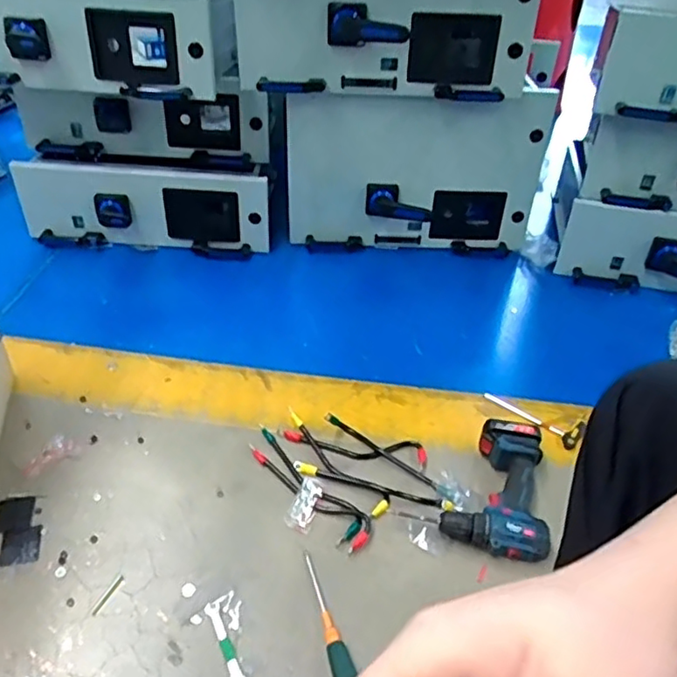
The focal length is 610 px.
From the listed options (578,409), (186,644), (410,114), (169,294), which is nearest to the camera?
(186,644)

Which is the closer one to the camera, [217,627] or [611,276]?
[217,627]

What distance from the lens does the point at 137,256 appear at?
146.8 cm

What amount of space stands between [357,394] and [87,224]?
0.80m

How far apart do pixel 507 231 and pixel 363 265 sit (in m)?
0.36

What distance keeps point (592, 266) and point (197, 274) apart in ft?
3.03

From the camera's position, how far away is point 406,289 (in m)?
1.49

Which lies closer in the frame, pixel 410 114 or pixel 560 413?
pixel 560 413

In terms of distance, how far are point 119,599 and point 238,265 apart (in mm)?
830

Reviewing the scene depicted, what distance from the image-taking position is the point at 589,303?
4.655 feet

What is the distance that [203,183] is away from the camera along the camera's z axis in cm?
138.2

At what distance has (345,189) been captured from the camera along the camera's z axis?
4.666 ft

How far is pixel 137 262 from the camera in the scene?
57.58 inches

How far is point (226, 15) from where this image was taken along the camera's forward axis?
1.23 metres

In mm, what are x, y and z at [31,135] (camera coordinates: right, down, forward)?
(-726, -480, 1442)

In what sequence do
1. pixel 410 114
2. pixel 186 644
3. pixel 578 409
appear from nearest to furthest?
pixel 186 644 < pixel 578 409 < pixel 410 114

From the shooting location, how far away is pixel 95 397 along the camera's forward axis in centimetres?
111.8

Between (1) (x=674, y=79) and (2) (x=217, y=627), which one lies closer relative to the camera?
(2) (x=217, y=627)

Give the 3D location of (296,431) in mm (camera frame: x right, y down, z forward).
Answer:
(-71, 159, 1044)

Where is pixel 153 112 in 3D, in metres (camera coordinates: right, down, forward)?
(-0.424, -0.518, 1.393)

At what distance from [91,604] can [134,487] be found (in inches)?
7.27

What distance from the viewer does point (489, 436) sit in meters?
1.00

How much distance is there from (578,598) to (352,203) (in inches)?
50.72
